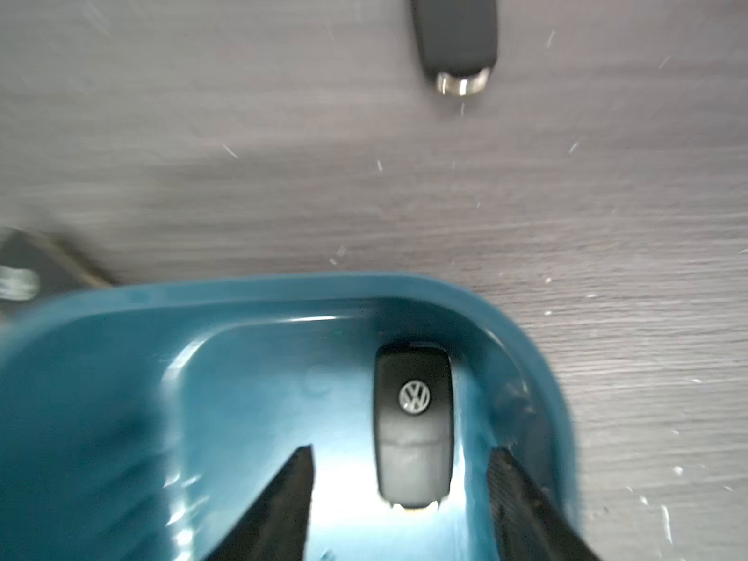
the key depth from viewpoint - 122 mm
